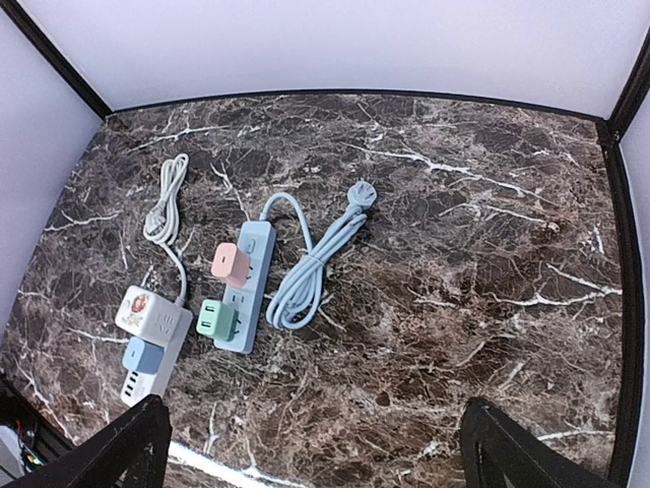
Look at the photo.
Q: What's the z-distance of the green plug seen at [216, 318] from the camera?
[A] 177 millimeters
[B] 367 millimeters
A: B
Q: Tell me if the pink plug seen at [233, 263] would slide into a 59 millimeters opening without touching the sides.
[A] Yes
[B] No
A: A
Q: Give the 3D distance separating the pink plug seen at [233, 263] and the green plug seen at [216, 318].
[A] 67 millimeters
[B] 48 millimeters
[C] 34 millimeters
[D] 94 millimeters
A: A
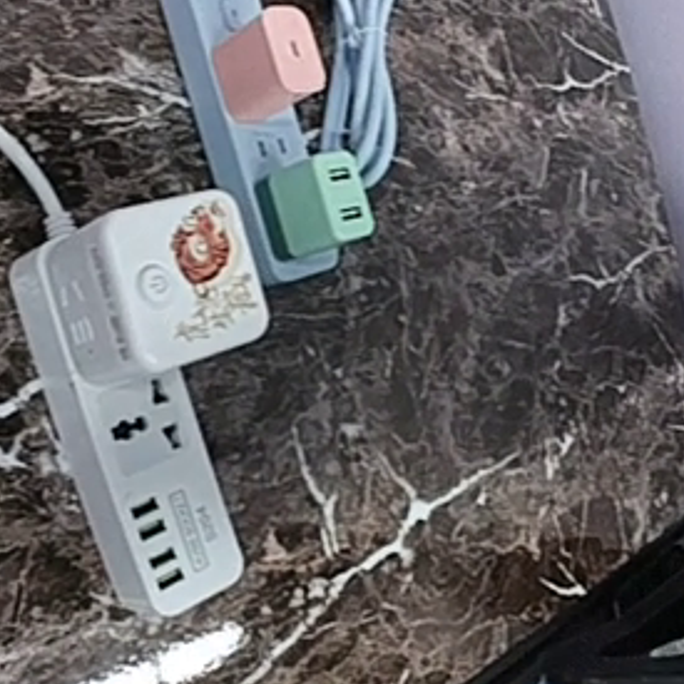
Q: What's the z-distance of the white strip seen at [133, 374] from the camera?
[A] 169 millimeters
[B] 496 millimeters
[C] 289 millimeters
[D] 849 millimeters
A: C
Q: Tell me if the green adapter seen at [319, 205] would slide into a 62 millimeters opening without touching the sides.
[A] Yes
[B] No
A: A
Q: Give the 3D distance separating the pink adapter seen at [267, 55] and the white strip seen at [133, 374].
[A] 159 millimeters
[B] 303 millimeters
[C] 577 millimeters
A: A
